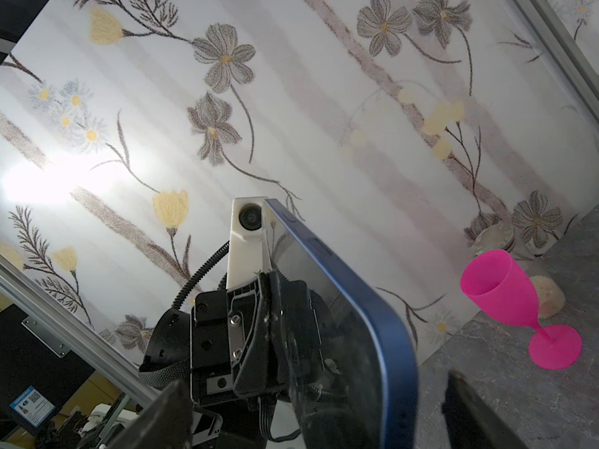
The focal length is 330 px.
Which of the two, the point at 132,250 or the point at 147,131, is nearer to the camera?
the point at 147,131

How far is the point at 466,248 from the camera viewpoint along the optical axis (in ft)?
2.257

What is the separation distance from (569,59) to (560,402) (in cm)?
53.9

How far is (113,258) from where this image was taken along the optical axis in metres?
0.699

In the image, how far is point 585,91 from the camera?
1.922 feet

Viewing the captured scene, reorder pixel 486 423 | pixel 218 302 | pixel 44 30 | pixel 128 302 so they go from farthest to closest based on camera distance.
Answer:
pixel 128 302 → pixel 44 30 → pixel 218 302 → pixel 486 423

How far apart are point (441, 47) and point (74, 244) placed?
79.9cm

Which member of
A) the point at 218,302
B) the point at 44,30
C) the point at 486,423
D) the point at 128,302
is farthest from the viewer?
the point at 128,302

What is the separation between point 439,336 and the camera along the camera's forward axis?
28.80 inches

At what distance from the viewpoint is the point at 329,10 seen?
0.585 meters

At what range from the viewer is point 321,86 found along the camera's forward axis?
618mm

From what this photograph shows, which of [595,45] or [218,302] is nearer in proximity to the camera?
[218,302]

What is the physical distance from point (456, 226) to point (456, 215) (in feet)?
0.070

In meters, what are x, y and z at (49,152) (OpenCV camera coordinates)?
(-0.474, -0.130, 0.649)

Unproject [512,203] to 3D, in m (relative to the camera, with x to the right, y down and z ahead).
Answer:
(0.437, -0.042, 0.663)

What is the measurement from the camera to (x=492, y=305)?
461 millimetres

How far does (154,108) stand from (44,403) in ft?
2.064

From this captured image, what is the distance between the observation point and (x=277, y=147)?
646mm

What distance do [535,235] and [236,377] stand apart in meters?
0.711

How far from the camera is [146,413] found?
80 millimetres

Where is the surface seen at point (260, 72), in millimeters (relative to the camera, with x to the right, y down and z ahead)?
(-70, -265, 613)

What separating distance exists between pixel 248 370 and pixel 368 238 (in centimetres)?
51.5
